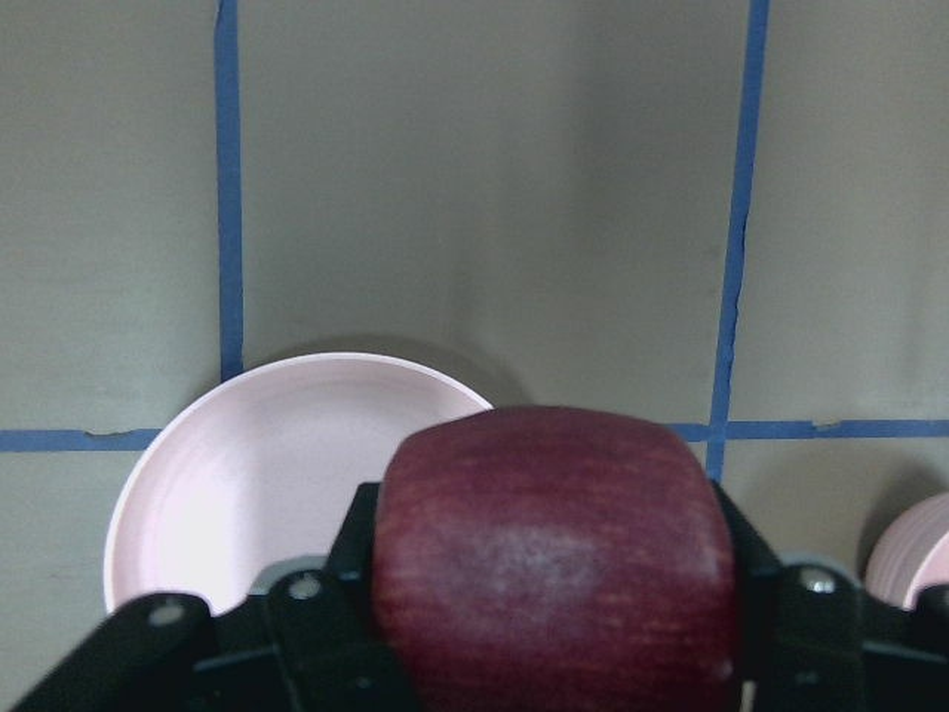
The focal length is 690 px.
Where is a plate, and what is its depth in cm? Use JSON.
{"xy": [242, 488], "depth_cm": 31.7}
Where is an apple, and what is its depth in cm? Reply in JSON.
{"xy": [555, 564], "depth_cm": 11.4}
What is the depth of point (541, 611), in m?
0.112
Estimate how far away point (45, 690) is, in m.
0.086
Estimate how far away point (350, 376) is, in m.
0.308
